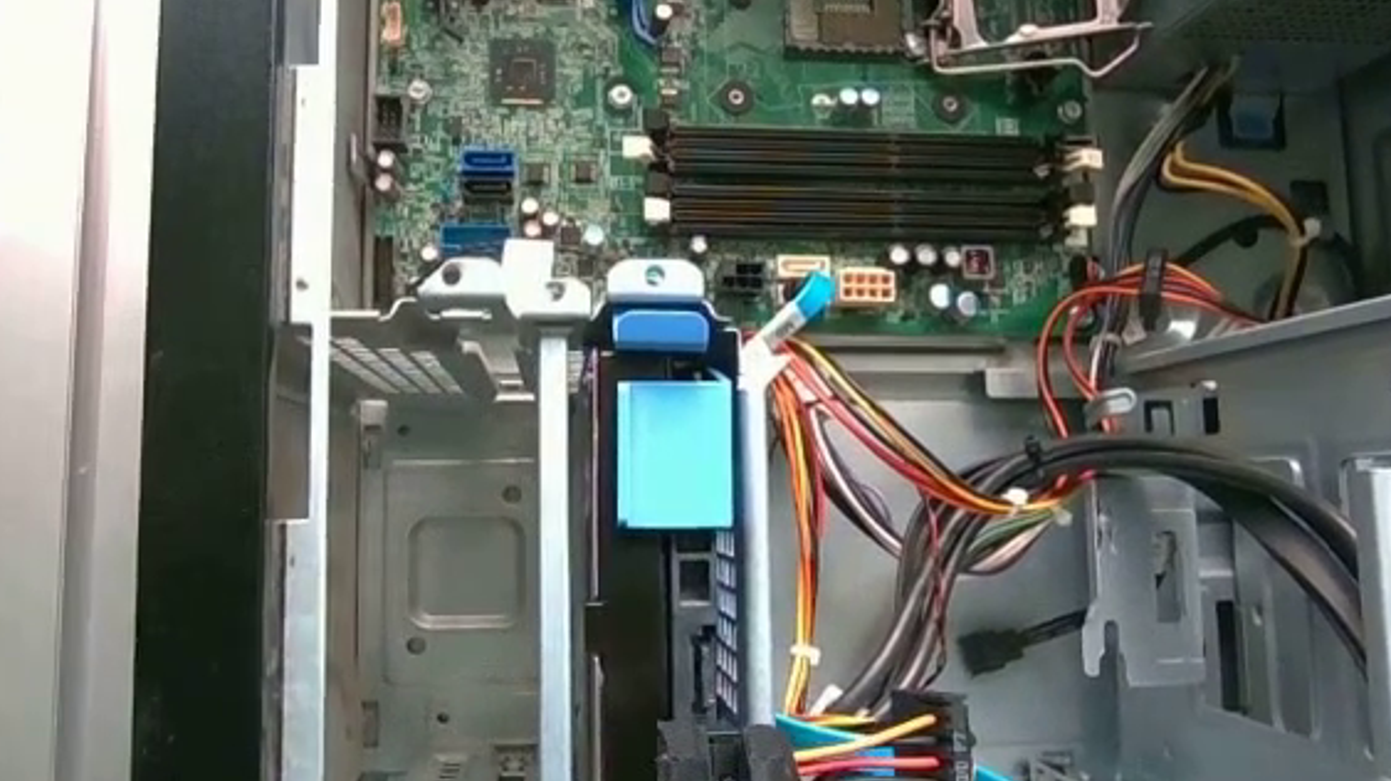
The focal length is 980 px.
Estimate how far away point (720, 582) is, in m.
0.177
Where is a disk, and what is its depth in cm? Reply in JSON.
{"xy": [678, 438], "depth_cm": 17.4}
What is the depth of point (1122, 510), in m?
0.286
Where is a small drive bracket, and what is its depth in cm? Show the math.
Location: (1145, 579)
Endpoints: (1093, 582), (1199, 582)
Span in pixels = 1199 - 1093 = 106 px
Actual span: about 3.2 cm
Depth = focal length * actual span / span in pixels = 980 * 3.2 / 106 = 29.6 cm
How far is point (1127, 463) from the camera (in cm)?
27.4
